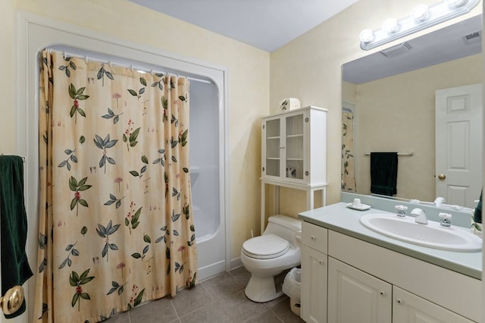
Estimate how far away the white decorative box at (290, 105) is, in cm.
216.4
